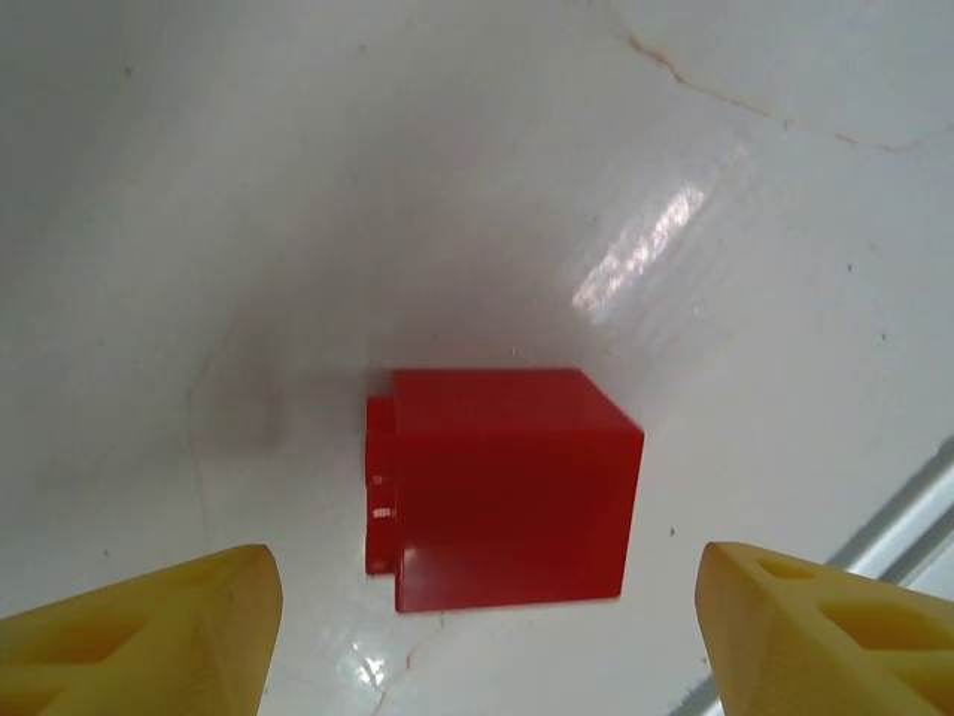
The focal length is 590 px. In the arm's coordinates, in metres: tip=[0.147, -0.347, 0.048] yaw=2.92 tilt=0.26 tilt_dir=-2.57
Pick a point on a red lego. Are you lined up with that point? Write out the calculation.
Red lego: pixel (507, 485)
Where the gripper would land: (487, 575)
Offset right in the image ≈ 0.003 m
Offset up in the image ≈ 0.015 m
Image right, in the arm's axes = (cos(yaw), sin(yaw)) = (cos(2.92), sin(2.92)) = (-0.976, 0.220)
Image up, in the arm's axes = (-sin(yaw), cos(yaw)) = (-0.220, -0.976)
Move = offset right * image right + offset up * image up = 0.003 * (-0.976, 0.220) + 0.015 * (-0.220, -0.976) = (-0.006, -0.014) m
Goal = tip + move = (0.147, -0.347) + (-0.006, -0.014) = (0.141, -0.361) m
Distance to move = sqrt((-0.006)^2 + (-0.014)^2) = 0.015 m
Lined up (within 0.02 m)? 0.015 < 0.02, so yes
